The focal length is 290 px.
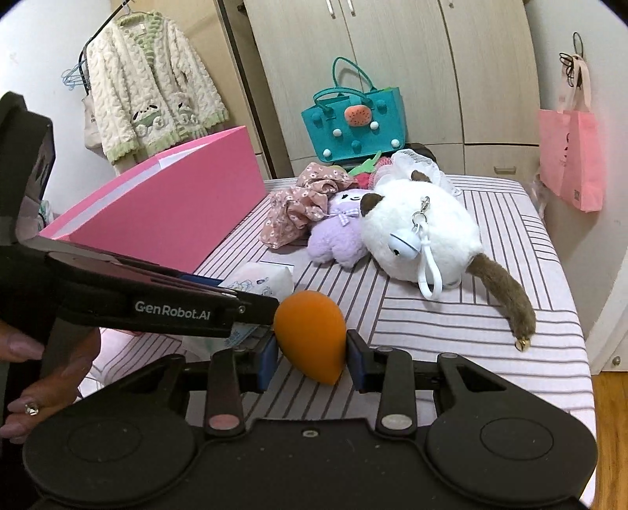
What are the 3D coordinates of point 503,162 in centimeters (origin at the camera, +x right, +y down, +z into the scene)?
(73.6, -41.8, 87.8)

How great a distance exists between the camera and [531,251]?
0.190 m

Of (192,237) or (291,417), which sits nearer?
(291,417)

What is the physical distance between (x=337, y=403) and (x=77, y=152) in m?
1.642

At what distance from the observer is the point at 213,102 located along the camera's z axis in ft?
3.256

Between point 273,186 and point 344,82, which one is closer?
point 273,186

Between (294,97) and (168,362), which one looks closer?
(168,362)

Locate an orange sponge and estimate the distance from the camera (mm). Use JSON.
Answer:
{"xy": [310, 337], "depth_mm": 142}

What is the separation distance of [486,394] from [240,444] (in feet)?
0.207

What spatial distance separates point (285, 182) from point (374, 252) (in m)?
0.288

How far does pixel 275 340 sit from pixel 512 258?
0.188 meters

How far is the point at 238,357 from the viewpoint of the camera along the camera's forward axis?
4.22 inches

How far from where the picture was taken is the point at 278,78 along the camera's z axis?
0.905 meters

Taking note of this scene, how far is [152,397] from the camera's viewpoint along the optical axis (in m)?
0.066

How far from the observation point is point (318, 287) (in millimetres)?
218

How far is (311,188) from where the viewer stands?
0.250 metres

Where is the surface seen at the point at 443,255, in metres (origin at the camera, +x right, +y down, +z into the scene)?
(0.075, -0.009, 0.153)

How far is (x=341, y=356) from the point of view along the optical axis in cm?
14.4
